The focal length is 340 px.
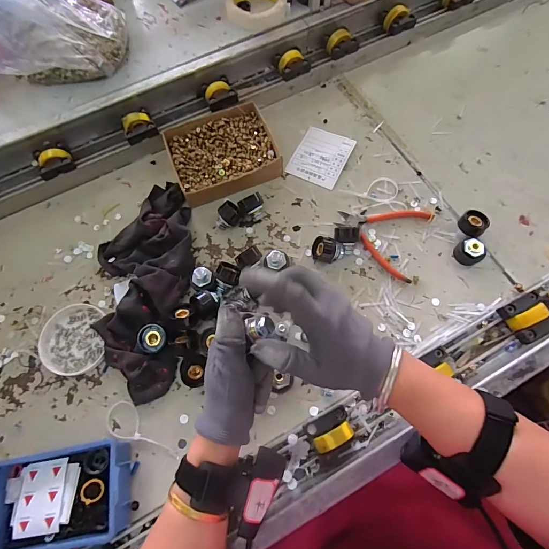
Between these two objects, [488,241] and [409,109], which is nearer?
[488,241]

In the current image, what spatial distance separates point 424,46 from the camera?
0.681 metres

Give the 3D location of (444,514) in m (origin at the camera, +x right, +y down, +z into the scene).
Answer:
(0.225, 0.317, 0.464)

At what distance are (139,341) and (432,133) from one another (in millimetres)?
590

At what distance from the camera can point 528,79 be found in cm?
64.4

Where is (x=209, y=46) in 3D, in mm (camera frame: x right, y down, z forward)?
(-112, -393, 580)

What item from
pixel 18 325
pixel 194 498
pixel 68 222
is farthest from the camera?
pixel 68 222

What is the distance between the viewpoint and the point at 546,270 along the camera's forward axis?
506 millimetres

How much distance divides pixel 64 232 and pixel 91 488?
0.377 metres

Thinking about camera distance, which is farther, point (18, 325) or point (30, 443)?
point (18, 325)

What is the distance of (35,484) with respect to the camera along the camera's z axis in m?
0.401

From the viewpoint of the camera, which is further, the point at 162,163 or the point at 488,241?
the point at 162,163

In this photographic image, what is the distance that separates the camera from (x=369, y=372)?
0.957 ft

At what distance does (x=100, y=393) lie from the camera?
47.0 centimetres

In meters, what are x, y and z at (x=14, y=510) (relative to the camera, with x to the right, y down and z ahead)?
(-0.293, 0.265, 0.391)

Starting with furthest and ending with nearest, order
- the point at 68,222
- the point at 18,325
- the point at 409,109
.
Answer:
the point at 409,109, the point at 68,222, the point at 18,325

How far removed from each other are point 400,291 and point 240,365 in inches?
11.55

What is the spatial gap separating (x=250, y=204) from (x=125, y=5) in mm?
476

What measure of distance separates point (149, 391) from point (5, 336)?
0.779 feet

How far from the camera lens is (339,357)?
0.938 feet

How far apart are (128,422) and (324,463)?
25.8 centimetres

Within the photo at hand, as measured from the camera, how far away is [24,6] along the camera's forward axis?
0.484 m

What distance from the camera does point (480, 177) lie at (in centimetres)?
56.7
